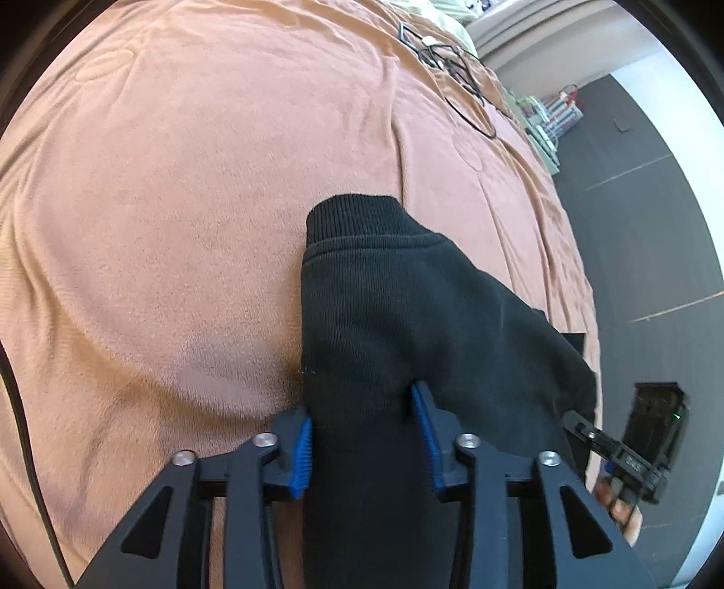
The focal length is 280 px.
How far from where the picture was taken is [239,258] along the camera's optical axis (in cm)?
9.7

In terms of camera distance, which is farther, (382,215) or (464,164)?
(464,164)

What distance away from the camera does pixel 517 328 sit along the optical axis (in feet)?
0.523

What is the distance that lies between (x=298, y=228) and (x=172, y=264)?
5.6 centimetres

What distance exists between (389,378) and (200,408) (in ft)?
0.235

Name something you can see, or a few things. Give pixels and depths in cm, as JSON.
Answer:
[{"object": "small black knit garment", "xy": [407, 307], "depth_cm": 11.1}, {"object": "orange-brown blanket", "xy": [181, 204], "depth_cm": 8.7}]

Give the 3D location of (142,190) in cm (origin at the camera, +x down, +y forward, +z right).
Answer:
(-4.9, 7.7, -8.9)

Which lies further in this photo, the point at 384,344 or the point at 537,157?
the point at 537,157

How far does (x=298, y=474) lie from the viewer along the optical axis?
68mm

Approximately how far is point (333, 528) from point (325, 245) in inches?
4.42

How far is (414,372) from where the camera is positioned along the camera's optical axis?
11.5 cm

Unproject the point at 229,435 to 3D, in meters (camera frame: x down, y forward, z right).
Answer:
(0.044, 0.085, -0.048)

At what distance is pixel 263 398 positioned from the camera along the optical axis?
94 millimetres

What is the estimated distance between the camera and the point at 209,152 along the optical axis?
97mm

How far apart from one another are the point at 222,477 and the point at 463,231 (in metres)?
0.205

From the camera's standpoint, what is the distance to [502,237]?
0.233 m

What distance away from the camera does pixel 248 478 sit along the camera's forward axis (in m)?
0.058

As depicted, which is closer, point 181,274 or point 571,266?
point 181,274
